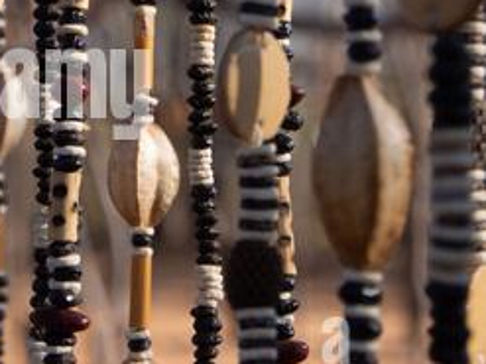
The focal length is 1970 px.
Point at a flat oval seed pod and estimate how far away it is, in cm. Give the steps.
Location: (363, 174)
Opposite edges: (359, 77), (366, 268)
Size in pixels = √((366 − 359)² + (268 − 77)²) = 191 px
Real size ≈ 3.1 cm
Distance from the camera = focal length × real size / size in pixels = 1970 × 3.1 / 191 = 32.0 cm
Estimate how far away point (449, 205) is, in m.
0.319
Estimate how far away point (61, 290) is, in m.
0.395
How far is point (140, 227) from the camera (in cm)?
39.6
